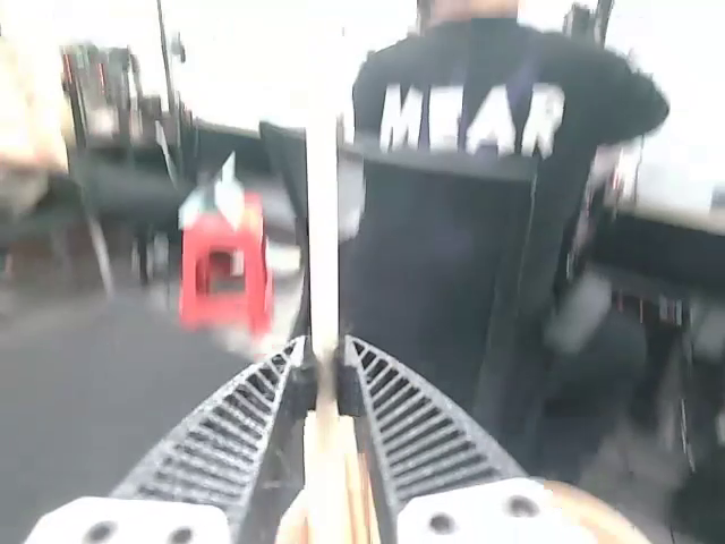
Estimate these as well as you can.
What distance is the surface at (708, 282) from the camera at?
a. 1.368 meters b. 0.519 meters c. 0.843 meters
a

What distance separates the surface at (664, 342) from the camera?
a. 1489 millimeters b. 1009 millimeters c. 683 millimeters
a

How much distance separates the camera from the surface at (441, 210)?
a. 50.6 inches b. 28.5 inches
b

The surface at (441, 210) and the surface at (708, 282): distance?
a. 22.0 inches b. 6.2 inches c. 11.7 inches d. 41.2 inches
d

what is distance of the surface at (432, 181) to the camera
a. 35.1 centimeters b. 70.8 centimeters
b

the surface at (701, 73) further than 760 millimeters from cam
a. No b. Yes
b

